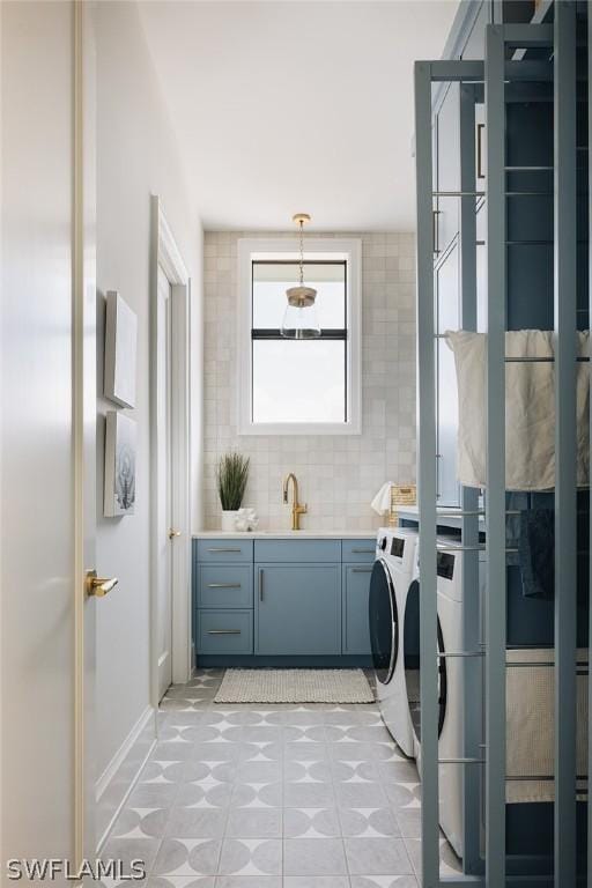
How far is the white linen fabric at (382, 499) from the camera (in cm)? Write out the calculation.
Edge pixels: (384, 483), (382, 516)
Real size ~ 21.3 cm
Size in the image = sqrt((384 - 382)**2 + (516 - 483)**2) = 33 px
Focal length ~ 740 px
Depth = focal length * real size / size in the image = 740 * 21.3 / 33 = 477.6 cm
